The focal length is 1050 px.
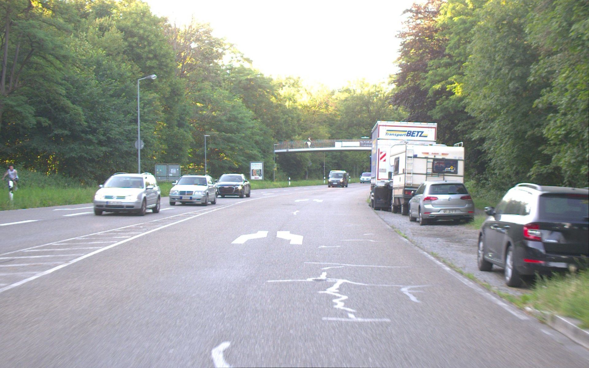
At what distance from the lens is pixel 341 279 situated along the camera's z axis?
15.2m

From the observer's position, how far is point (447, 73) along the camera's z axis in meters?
55.4

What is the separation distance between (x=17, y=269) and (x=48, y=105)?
175ft

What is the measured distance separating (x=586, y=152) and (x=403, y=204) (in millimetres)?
9051

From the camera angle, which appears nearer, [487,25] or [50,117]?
[487,25]

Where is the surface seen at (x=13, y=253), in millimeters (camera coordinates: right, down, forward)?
(-5153, 1341, 19377)

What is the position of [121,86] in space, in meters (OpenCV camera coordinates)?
(-11.63, -6.35, 71.49)

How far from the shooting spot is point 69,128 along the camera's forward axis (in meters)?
67.2

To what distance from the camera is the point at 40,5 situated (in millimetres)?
62592

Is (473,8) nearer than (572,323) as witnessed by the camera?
No

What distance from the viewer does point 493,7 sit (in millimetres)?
47279

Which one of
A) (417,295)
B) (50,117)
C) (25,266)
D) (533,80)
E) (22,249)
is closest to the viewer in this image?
(417,295)

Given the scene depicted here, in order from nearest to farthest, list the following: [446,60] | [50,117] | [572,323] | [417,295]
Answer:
[572,323], [417,295], [446,60], [50,117]

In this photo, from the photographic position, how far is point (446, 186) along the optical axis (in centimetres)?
3350

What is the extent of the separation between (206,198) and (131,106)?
32.9 meters

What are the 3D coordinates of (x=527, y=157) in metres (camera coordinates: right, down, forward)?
(9.84, -0.96, 44.01)

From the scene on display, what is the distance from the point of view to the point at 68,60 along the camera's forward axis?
6269cm

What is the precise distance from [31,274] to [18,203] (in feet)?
84.5

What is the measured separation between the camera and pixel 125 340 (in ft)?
31.3

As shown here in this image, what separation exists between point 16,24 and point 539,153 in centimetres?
3412

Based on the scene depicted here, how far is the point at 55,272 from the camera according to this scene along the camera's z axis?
51.6 ft

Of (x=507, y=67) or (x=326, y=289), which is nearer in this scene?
(x=326, y=289)

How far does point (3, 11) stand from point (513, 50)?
130ft
